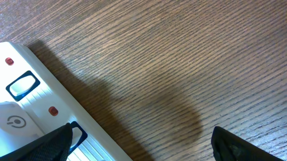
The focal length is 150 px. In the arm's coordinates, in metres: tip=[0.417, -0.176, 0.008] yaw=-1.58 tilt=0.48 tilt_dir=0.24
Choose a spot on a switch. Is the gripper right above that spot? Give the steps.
Switch: at (22, 85)
Going straight down, the gripper lands at: (145, 125)
Error right in the picture ≈ -0.091 m
Error up in the picture ≈ 0.030 m
Picture right, in the arm's axes = (cos(yaw), sin(yaw)) = (cos(-1.58), sin(-1.58)) = (-0.009, -1.000)
Picture up, in the arm's axes = (-sin(yaw), cos(yaw)) = (1.000, -0.009)
Move = error right × picture right + error up × picture up = -0.091 × (-0.009, -1.000) + 0.030 × (1.000, -0.009) = (0.031, 0.091) m
Target = tip + move = (0.417, -0.176) + (0.031, 0.091) = (0.448, -0.085) m
Length of the move = √(0.031² + 0.091²) = 0.096 m
Lined up (within 0.02 m)? 0.096 ≥ 0.02, so no
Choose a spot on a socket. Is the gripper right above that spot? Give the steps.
Socket: at (33, 123)
Going straight down, the gripper lands at: (145, 125)
Error right in the picture ≈ -0.074 m
Error up in the picture ≈ 0.004 m
Picture right, in the arm's axes = (cos(yaw), sin(yaw)) = (cos(-1.58), sin(-1.58)) = (-0.009, -1.000)
Picture up, in the arm's axes = (-sin(yaw), cos(yaw)) = (1.000, -0.009)
Move = error right × picture right + error up × picture up = -0.074 × (-0.009, -1.000) + 0.004 × (1.000, -0.009) = (0.005, 0.074) m
Target = tip + move = (0.417, -0.176) + (0.005, 0.074) = (0.422, -0.102) m
Length of the move = √(0.005² + 0.074²) = 0.074 m
Lined up (within 0.02 m)? 0.074 ≥ 0.02, so no
